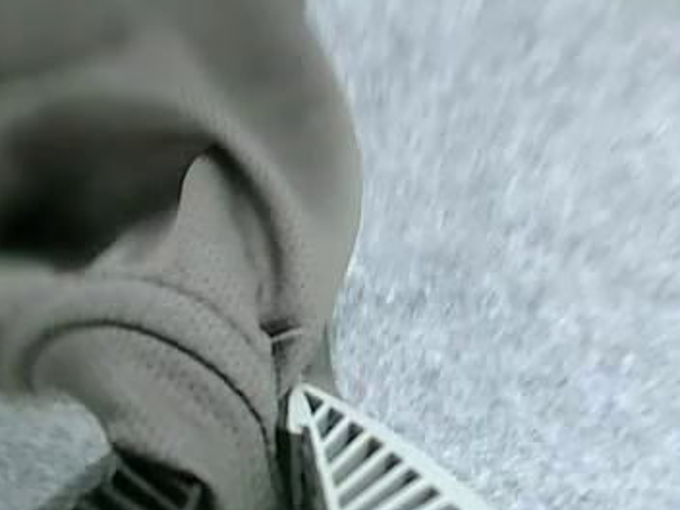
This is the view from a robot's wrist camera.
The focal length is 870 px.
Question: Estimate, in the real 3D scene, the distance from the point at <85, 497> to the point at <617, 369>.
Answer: 23.6 centimeters

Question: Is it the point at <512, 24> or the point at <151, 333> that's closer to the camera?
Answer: the point at <151, 333>

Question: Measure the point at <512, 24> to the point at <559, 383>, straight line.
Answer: 12.9 centimeters

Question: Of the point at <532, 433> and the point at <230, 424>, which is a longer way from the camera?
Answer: the point at <532, 433>

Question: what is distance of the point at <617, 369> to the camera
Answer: 30.1 centimeters

